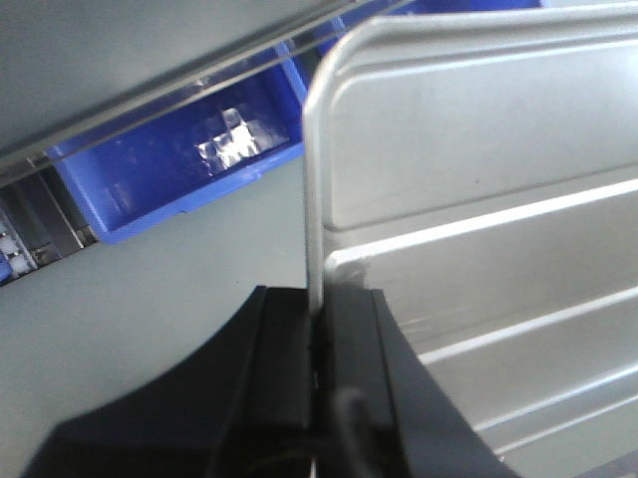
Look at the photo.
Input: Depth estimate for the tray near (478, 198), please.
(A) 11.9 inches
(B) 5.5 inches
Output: (B) 5.5 inches
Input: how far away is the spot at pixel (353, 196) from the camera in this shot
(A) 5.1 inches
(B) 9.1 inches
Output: (A) 5.1 inches
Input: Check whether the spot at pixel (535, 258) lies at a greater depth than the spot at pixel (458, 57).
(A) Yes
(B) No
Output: (A) Yes
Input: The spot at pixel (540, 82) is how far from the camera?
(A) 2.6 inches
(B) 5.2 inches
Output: (B) 5.2 inches
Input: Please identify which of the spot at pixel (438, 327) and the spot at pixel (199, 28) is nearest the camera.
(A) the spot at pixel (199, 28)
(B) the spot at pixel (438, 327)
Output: (B) the spot at pixel (438, 327)
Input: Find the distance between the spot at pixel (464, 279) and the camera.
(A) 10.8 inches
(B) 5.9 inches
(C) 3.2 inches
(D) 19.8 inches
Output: (B) 5.9 inches
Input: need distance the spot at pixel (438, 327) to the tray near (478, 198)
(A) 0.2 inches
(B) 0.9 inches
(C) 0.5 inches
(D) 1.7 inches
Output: (D) 1.7 inches
